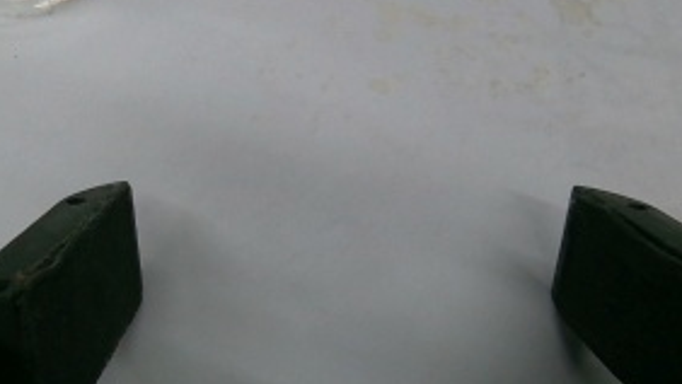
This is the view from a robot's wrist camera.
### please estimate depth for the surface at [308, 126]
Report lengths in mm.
around 118 mm

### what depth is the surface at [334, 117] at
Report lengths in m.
around 0.120 m

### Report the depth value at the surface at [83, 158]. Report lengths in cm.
around 10.9 cm

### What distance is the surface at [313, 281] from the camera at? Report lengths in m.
around 0.101 m

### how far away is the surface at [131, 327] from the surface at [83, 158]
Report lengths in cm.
around 3.9 cm

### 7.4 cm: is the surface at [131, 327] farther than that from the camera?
yes

